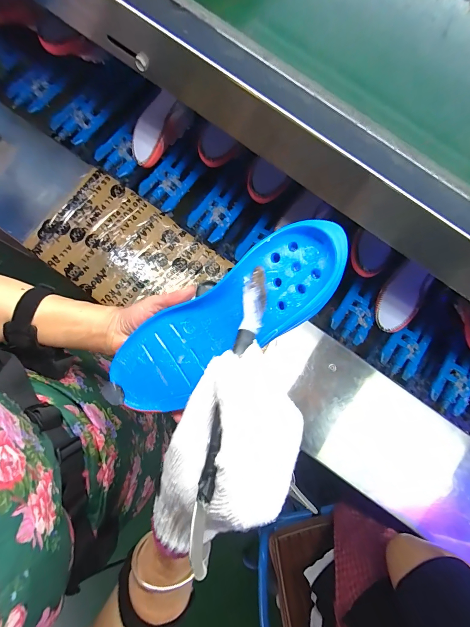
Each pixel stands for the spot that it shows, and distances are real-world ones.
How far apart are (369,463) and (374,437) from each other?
129mm

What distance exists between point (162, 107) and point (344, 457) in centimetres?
151.5

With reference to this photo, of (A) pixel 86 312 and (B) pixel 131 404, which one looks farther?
(A) pixel 86 312

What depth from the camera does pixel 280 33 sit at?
1.039 ft

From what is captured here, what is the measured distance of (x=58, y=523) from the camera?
0.228 m

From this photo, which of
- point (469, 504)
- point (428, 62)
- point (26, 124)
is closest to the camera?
point (428, 62)

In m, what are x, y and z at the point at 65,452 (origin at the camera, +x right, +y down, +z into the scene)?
(-0.175, 0.143, 0.301)

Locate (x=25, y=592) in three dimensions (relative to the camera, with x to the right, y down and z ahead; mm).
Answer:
(-124, 166, 173)

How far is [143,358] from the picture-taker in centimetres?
30.4

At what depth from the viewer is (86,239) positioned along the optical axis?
25.14 inches

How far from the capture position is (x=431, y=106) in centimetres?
32.6

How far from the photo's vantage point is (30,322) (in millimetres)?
321

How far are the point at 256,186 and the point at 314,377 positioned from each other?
1.396ft

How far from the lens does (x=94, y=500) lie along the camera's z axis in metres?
0.334

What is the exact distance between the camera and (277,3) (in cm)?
32.5

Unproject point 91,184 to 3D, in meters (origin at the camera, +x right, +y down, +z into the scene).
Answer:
(-0.324, -0.291, 0.658)

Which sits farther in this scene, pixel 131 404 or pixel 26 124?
pixel 26 124

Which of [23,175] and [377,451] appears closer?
[23,175]

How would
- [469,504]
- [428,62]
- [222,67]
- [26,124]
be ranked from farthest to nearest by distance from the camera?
1. [469,504]
2. [26,124]
3. [428,62]
4. [222,67]

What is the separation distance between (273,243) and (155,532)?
0.250 metres

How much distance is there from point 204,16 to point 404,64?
0.740 feet

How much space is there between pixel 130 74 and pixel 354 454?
163.2cm

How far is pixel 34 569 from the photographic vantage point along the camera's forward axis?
0.184 meters
